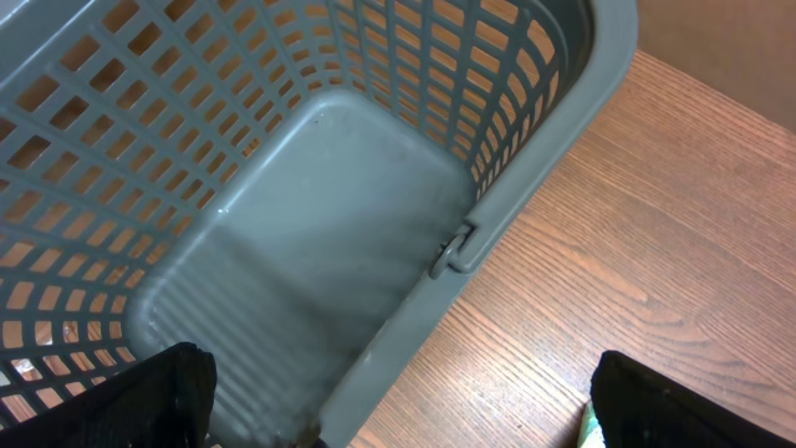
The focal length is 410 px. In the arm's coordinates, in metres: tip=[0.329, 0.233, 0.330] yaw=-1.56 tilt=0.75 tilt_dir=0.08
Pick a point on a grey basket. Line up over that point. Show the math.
Grey basket: pixel (280, 156)
Going straight down, the gripper lands at: (406, 359)
Offset right in the picture ≈ -0.154 m
Offset up in the picture ≈ 0.208 m
Picture right, in the arm's axes = (cos(yaw), sin(yaw)) = (cos(-1.56), sin(-1.56)) = (0.011, -1.000)
Picture up, in the arm's axes = (-sin(yaw), cos(yaw)) = (1.000, 0.011)
Move = offset right × picture right + offset up × picture up = -0.154 × (0.011, -1.000) + 0.208 × (1.000, 0.011) = (0.206, 0.156) m
Goal = tip + move = (0.329, 0.233) + (0.206, 0.156) = (0.535, 0.389) m
Distance to move = √(0.206² + 0.156²) = 0.258 m
Lined up already (within 0.02 m)? 0.258 ≥ 0.02, so no
